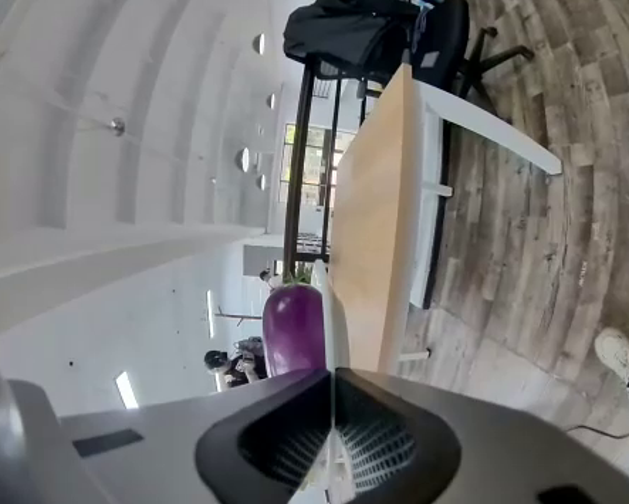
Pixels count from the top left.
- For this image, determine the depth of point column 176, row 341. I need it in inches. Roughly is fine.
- I'd say 169 in.
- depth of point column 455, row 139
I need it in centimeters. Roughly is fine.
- It's about 109 cm away.
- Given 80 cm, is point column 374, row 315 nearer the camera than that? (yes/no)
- yes
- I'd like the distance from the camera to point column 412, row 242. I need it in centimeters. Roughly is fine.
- It's roughly 41 cm from the lens.
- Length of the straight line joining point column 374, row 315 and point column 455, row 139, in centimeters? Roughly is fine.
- About 128 cm.
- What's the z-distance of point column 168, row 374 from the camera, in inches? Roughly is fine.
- It's 148 in away.
